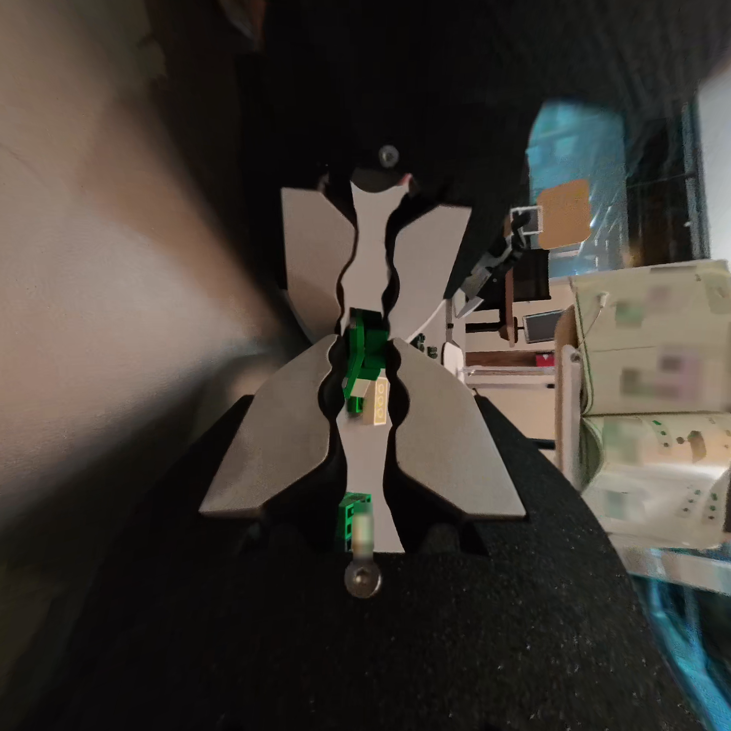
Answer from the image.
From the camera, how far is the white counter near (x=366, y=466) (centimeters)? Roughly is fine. I'd say 22cm.
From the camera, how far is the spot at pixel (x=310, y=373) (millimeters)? 103mm.
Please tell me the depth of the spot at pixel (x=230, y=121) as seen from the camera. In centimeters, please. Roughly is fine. Roughly 12cm.
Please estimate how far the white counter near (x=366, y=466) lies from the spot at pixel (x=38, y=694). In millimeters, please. About 170mm, straight-line.
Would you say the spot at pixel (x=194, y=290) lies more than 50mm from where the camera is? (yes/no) Yes
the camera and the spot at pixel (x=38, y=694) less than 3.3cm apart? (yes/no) No
